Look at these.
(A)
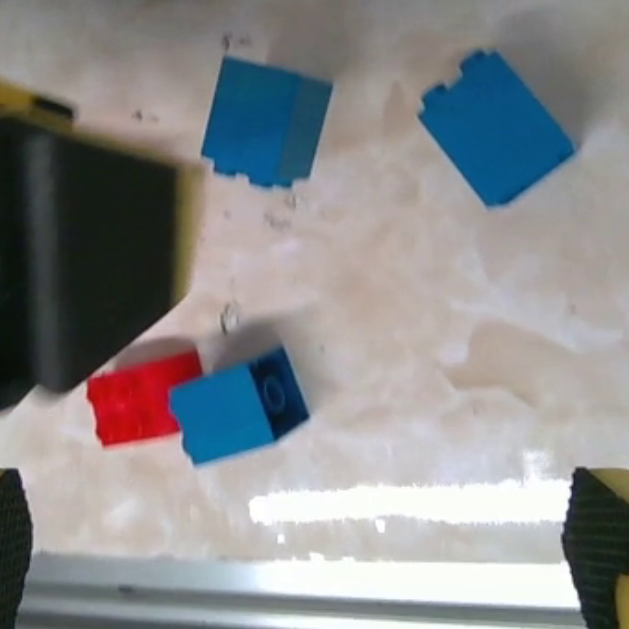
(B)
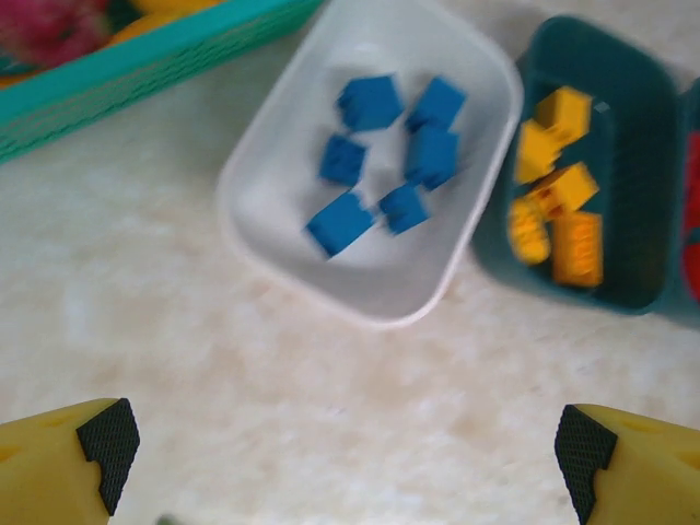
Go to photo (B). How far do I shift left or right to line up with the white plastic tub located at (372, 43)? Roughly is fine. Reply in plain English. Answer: Centering the tool tip on the white plastic tub located at (372, 43) calls for a sideways translation of 22 millimeters right.
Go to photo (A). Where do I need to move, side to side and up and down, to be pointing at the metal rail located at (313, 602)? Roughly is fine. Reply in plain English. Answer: Pointing the fingers straight at the metal rail located at (313, 602) calls for a shift of 8 millimeters right and 197 millimeters down.
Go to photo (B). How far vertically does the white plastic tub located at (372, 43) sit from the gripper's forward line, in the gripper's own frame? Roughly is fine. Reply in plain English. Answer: Aligning the fingers with the white plastic tub located at (372, 43), as seen in the wrist camera, takes a vertical move of 83 millimeters up.
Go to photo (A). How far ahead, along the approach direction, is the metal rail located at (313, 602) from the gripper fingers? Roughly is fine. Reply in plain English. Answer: The metal rail located at (313, 602) lies ahead of the gripper tips, along the gripper axis, by 134 millimeters.
